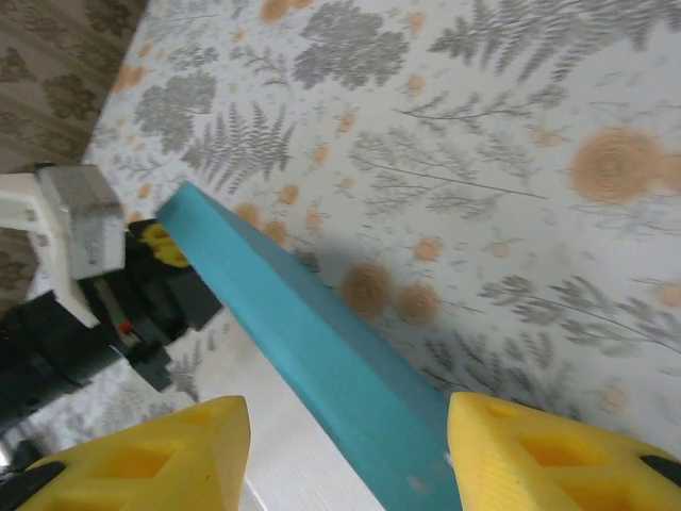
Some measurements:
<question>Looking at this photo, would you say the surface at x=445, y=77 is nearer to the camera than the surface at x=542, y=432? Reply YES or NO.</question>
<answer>NO.</answer>
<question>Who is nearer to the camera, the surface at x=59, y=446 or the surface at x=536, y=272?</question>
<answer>The surface at x=536, y=272.</answer>
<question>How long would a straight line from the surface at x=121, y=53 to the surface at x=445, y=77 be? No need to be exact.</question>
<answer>23 in.</answer>
